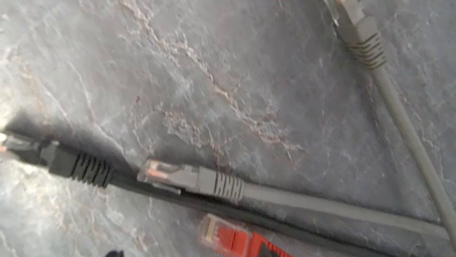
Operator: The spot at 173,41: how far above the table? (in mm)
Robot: 0
